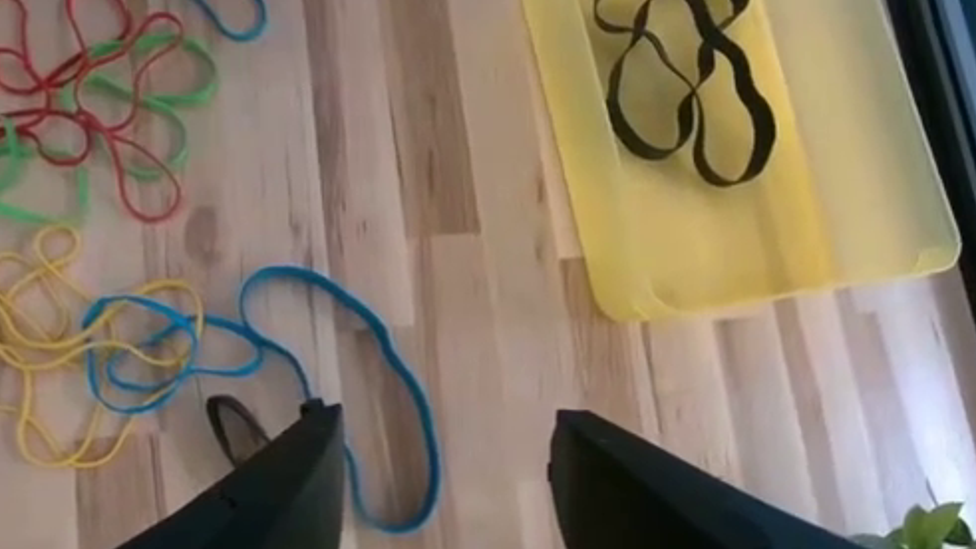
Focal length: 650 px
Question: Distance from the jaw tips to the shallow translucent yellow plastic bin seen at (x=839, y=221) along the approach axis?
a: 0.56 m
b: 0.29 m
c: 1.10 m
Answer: b

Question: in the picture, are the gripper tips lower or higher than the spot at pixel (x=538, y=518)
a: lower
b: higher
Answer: b

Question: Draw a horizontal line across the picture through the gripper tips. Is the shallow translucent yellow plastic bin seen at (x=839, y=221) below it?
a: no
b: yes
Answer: a

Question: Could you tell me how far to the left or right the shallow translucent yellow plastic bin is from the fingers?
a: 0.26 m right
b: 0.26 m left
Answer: a

